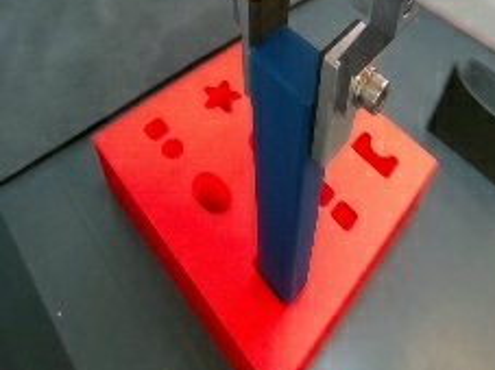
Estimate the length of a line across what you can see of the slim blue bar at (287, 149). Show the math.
Real size ≈ 14.1 cm
Endpoints: (283, 27), (293, 298)
Apparent size = √((293 − 283)² + (298 − 27)²) = 271 px
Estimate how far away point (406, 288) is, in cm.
31.2
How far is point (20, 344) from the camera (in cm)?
25.5
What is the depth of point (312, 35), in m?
0.505
